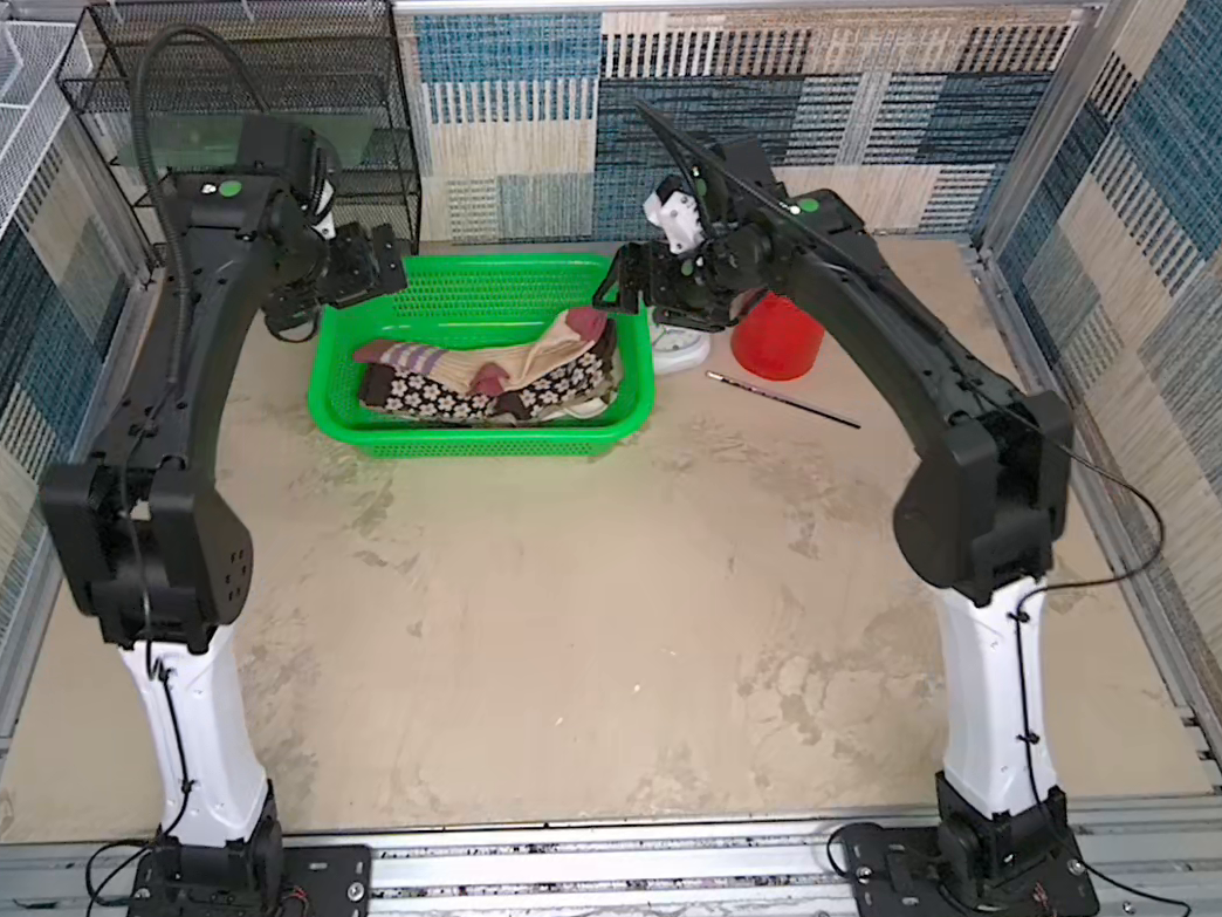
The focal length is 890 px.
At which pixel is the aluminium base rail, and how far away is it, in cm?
(1192, 914), 67.1 cm
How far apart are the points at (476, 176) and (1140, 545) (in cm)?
89.3
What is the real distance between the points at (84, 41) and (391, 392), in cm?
49.2
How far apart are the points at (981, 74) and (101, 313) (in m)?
1.149
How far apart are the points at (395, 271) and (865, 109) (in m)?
0.664
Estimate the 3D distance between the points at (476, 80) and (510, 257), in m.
0.269
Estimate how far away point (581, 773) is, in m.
0.818
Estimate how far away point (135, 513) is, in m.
0.558
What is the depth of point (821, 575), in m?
0.931
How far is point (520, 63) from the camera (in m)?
1.053
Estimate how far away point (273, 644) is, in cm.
89.3
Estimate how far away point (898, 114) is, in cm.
111.6
